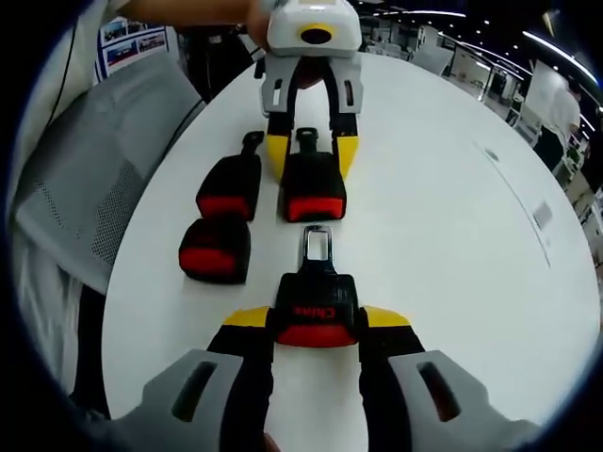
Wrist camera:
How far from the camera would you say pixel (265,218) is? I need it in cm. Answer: 17.8 cm
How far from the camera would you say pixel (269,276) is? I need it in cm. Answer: 14.7 cm
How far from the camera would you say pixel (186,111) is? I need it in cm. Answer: 32.1 cm
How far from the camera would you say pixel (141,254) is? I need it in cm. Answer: 15.0 cm
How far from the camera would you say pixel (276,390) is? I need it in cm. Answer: 9.6 cm
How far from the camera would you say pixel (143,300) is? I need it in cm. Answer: 12.4 cm
